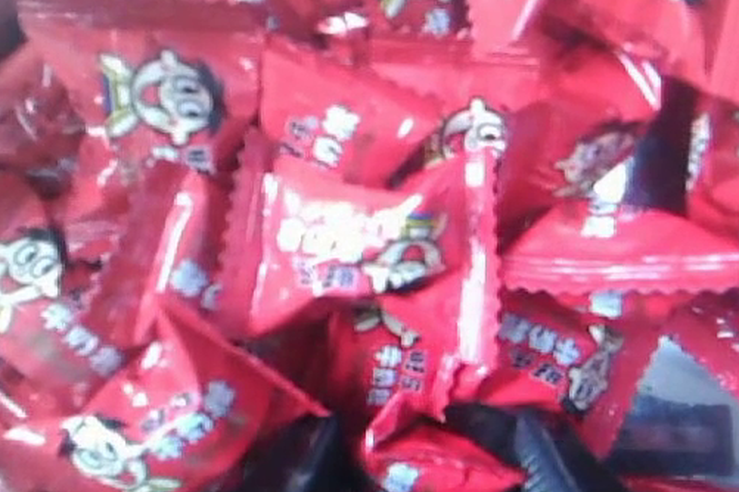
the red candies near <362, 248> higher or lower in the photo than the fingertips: higher
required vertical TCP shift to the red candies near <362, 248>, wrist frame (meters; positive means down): -0.04
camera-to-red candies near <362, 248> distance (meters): 0.10
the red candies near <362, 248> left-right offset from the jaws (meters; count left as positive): 0.01
